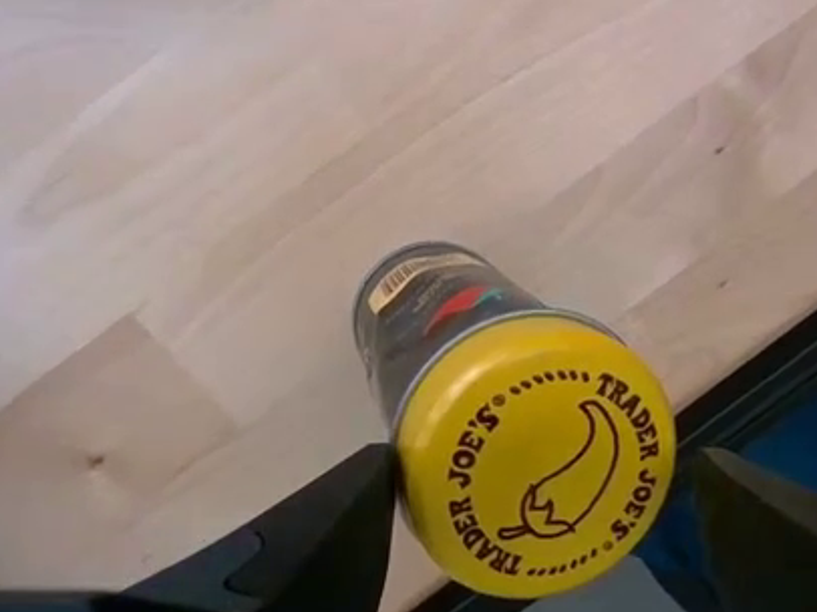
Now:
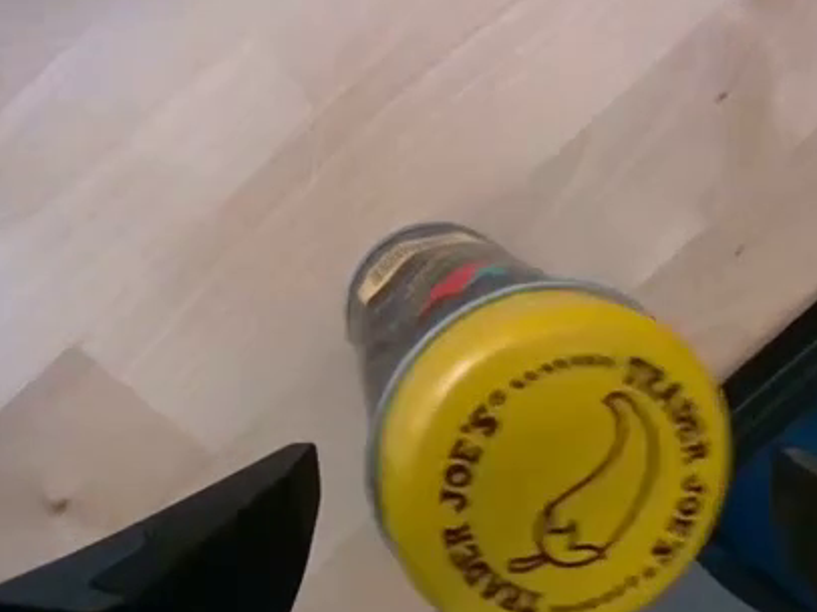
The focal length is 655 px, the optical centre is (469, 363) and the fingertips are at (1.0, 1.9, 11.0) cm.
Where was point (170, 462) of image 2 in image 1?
[200, 430]
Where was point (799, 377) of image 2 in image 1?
[765, 399]
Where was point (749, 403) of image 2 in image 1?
[719, 418]
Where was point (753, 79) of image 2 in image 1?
[746, 137]
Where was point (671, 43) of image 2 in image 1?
[679, 100]
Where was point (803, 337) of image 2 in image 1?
[771, 364]
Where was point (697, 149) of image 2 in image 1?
[694, 194]
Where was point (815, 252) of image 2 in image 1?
[786, 291]
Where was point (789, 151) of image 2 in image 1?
[773, 201]
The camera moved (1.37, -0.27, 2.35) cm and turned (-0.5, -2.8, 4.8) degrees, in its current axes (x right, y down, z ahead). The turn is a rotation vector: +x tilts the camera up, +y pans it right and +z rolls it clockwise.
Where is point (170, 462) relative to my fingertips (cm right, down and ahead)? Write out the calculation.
In image 1: (200, 430)
Lens distortion: small
With the camera's turn undone = (200, 430) rotated by (0.5, 2.8, -4.8) degrees = (243, 444)
Shift in x = 243 - 170 = 73 px
Pixels from centre = 243 - 469 = -226 px
Depth = (focal length × move right - pixels from centre × move ahead) / shift = (655 × 1.37 - (-226) × 2.35) / 73 = (897.35 - (-531.1)) / 73 = 1428.45 / 73 = 19.6 cm
Right of the camera = (x - centre x) × depth / focal length = (170 - 469) × 19.6 / 655 = -8.9 cm
Down from the camera = (y - centre y) × depth / focal length = (462 - 363) × 19.6 / 655 = 3.0 cm
From the fingertips = (right, down, depth) - fingertips = (-8.9, 3.0, 19.6) - (1.0, 1.9, 11.0) = (-9.9, 1.1, 8.6) cm
Is that point where the fingertips would close? no
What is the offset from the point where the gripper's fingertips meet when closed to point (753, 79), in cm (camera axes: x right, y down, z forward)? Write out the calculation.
In image 1: (746, 137)
Lens distortion: small
With the camera's turn undone = (746, 137) rotated by (0.5, 2.8, -4.8) degrees = (765, 101)
Shift in y = 101 - 79 = 22 px
Pixels from centre = 101 - 363 = -262 px
Depth = (focal length × move down - pixels from centre × move ahead) / shift = (655 × (-0.27) - (-262) × 2.35) / 22 = (-176.85 - (-615.7)) / 22 = 438.85 / 22 = 19.9 cm
Right of the camera ≈ 8.8 cm
Down from the camera ≈ -8.8 cm
From the fingertips = (right, down, depth) - fingertips = (8.8, -8.8, 19.9) - (1.0, 1.9, 11.0) = (7.8, -10.7, 8.9) cm
Is that point where the fingertips would close? no
